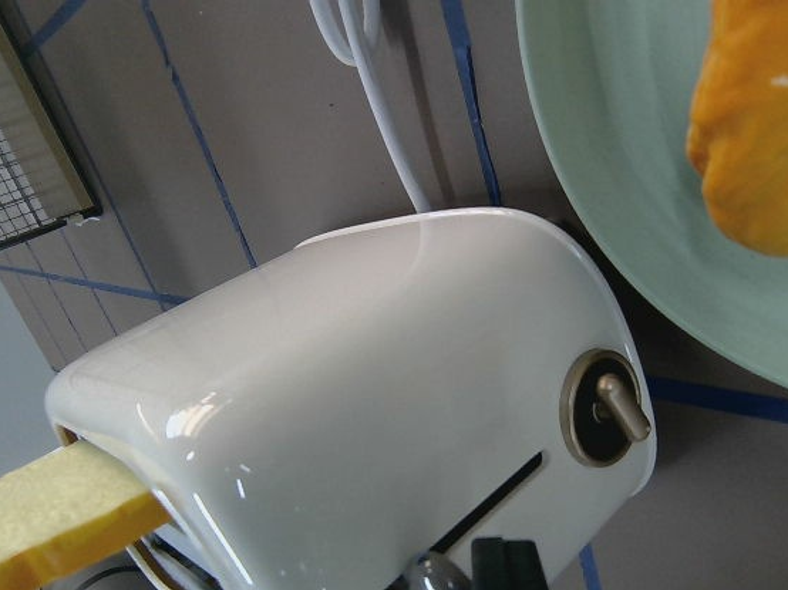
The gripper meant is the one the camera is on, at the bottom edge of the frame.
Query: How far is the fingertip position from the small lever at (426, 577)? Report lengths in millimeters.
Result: 20 mm
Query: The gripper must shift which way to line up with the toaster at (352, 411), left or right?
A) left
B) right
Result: A
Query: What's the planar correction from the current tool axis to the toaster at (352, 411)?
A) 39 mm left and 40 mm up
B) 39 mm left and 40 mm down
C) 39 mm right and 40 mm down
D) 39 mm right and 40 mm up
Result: A
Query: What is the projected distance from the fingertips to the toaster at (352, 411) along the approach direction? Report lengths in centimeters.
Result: 1.5 cm
